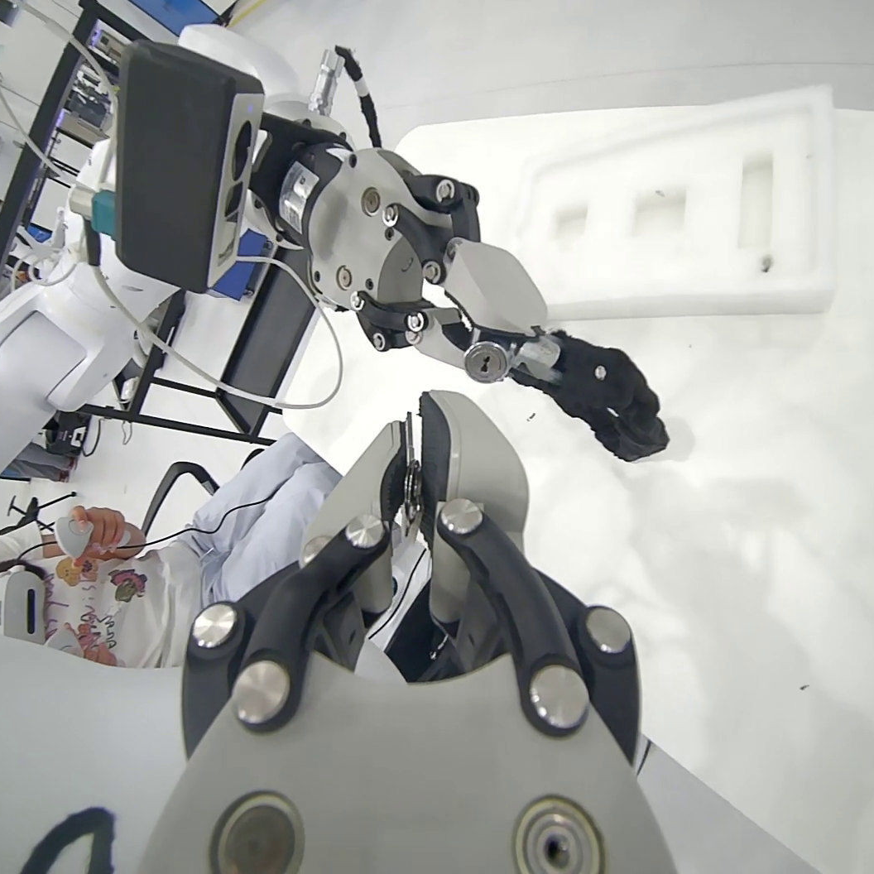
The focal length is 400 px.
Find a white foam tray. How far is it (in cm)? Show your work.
Location: (695, 241)
Opposite edges: (514, 209), (831, 199)
Apparent span = √((831 - 514)² + (209 - 199)²) = 317 px
Actual span ≈ 31.2 cm
Depth = focal length · actual span / apparent span = 400 · 31.2 / 317 = 39.4 cm
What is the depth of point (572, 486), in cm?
42.1
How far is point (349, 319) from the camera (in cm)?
69.9
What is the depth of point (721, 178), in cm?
35.9
